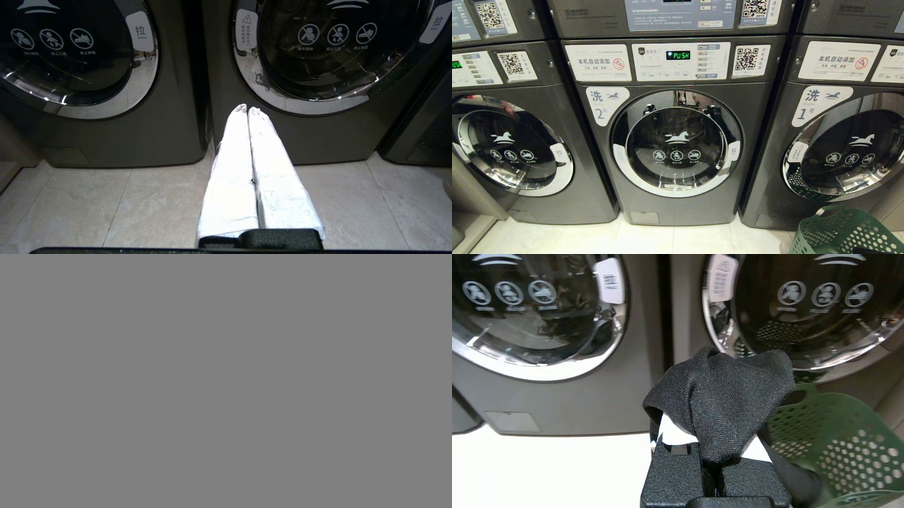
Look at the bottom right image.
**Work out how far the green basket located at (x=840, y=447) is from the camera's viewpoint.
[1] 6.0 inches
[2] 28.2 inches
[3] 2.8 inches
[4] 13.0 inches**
2

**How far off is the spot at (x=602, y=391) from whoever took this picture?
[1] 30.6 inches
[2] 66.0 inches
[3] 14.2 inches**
1

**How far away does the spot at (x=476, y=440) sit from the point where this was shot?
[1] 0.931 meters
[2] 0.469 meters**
1

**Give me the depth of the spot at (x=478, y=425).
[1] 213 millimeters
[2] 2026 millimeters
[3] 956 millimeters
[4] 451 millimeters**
3

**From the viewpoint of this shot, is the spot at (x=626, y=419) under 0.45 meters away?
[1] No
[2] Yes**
1

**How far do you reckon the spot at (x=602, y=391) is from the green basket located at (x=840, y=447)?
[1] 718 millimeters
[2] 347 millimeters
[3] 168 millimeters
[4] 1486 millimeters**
1

